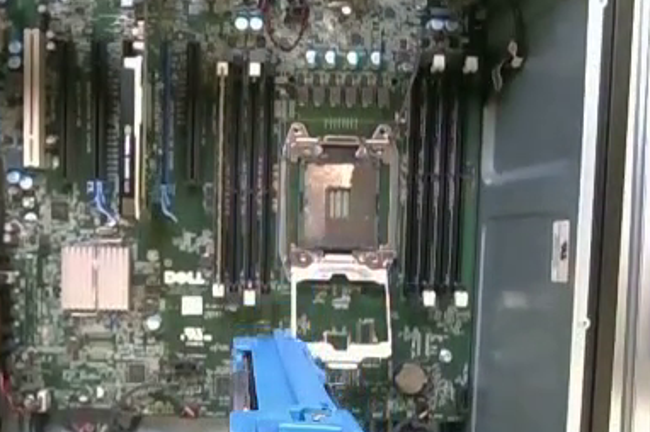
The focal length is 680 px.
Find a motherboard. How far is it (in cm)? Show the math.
Position in the image: (232, 155)
Edges: (3, 176), (474, 188)
Size in the image = √((474 − 3)² + (188 − 176)²) = 471 px
Actual size ≈ 30.8 cm
Depth = focal length × actual size ÷ size in the image = 680 × 30.8 ÷ 471 = 44.5 cm
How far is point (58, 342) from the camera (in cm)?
45.1
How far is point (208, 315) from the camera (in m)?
0.448
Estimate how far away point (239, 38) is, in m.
0.433
